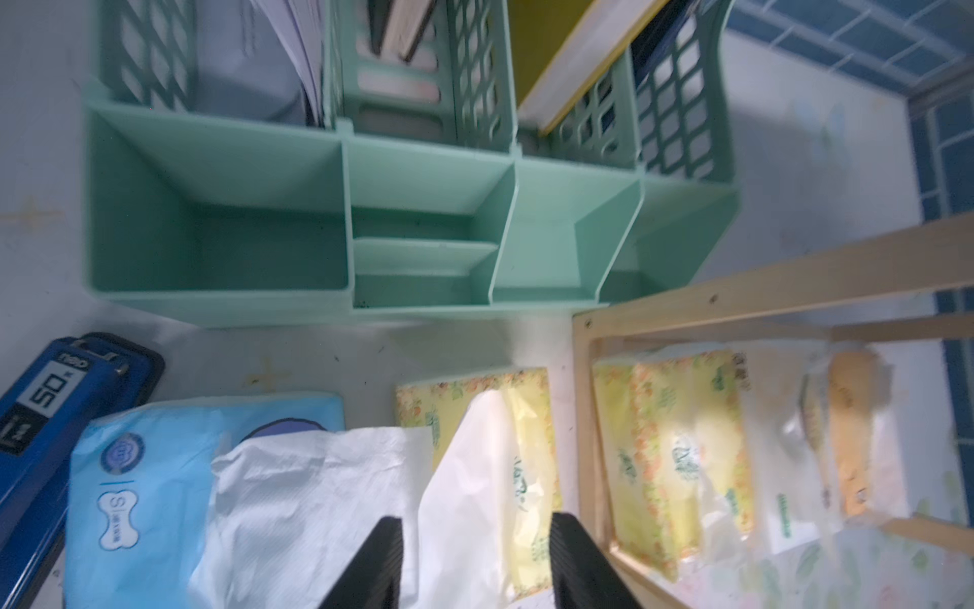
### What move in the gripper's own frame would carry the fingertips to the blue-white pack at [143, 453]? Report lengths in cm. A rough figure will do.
14 cm left, 2 cm down, 4 cm forward

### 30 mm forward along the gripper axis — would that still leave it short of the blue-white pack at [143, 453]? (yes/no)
yes

